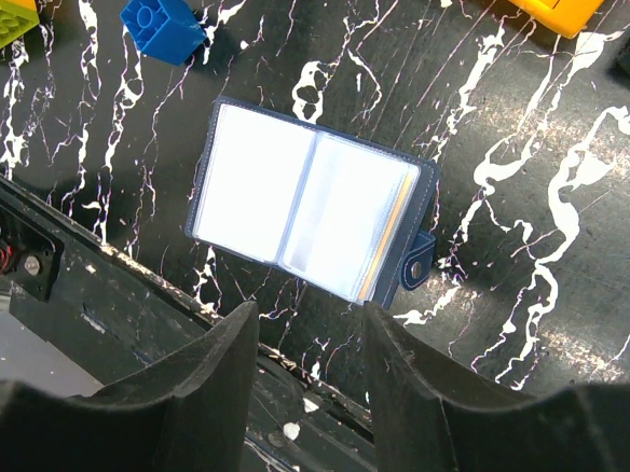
I need to move sideways to line up with the yellow block seen at x=565, y=14, and the move is 116 millimeters right.
Measured at the fingertips, my distance to the blue block seen at x=165, y=30 is 229 millimeters.
The gripper's remaining advance to be level with the yellow block seen at x=565, y=14 is 125 millimeters.
